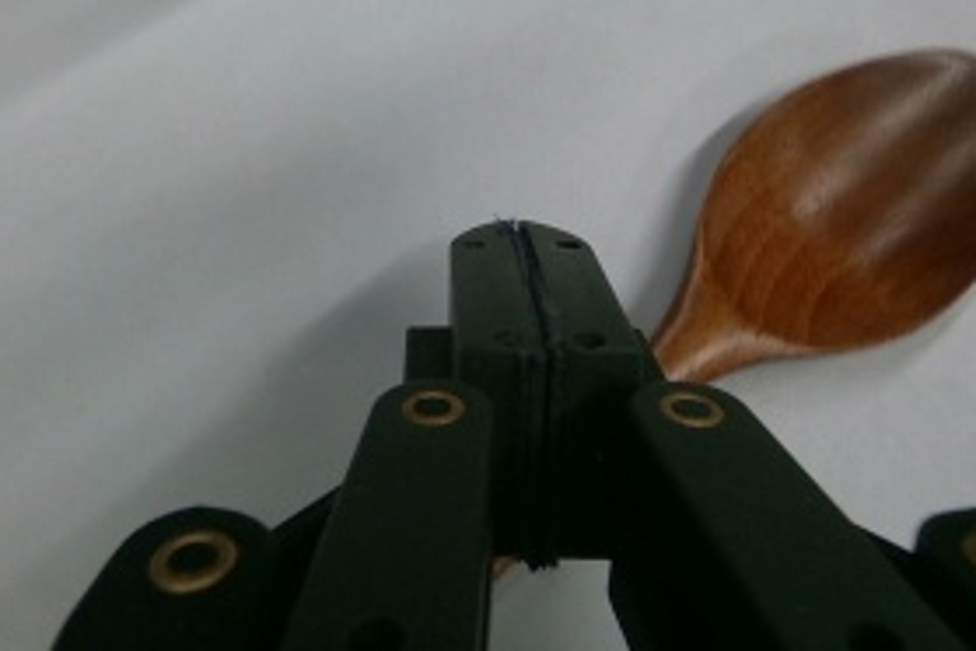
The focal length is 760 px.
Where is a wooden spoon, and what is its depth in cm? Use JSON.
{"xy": [851, 215], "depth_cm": 11.4}
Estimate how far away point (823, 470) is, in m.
0.118
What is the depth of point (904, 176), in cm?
11.6
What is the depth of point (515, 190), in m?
0.134
